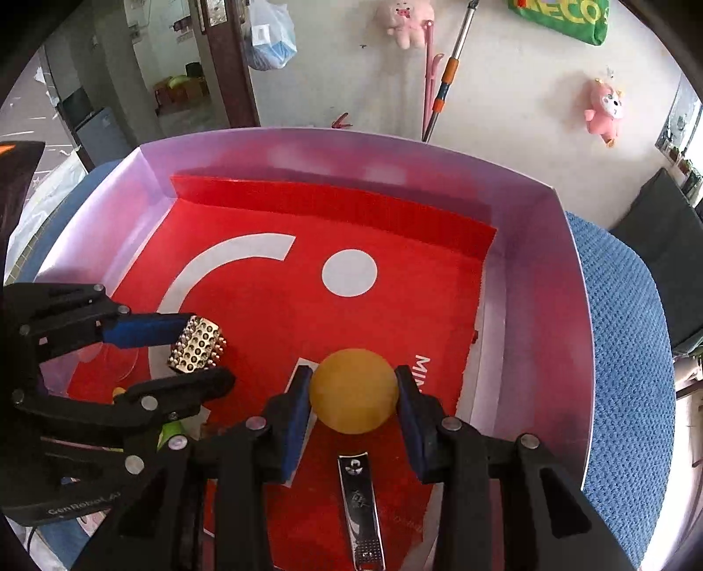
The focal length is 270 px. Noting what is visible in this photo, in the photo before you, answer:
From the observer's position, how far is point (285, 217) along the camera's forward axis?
17.3 centimetres

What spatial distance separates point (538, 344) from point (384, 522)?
0.10 meters

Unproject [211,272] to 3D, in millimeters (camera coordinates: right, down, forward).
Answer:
(-93, -22, 160)

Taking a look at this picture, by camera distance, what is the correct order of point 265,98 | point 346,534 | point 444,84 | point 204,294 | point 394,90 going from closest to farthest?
point 346,534
point 204,294
point 444,84
point 394,90
point 265,98

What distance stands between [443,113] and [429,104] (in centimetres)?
11.2

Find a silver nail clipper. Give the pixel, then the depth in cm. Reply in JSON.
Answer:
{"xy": [360, 509], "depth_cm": 9.0}

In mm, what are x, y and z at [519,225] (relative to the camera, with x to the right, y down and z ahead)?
(93, -44, 125)

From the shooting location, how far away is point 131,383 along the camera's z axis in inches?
4.86

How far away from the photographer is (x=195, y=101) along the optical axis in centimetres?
244.7

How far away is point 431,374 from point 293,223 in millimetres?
126

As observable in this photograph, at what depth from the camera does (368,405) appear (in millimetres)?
102

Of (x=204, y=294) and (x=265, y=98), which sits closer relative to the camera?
(x=204, y=294)

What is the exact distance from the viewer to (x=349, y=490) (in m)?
0.09

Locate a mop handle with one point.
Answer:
(447, 74)

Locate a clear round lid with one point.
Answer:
[110, 362]

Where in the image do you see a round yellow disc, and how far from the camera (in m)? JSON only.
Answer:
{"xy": [353, 390], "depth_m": 0.106}

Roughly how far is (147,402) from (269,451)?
5.3 centimetres

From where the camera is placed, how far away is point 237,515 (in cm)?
4.1

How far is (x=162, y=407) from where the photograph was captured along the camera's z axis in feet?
0.26

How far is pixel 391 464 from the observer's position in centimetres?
10.6

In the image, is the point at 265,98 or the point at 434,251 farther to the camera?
the point at 265,98
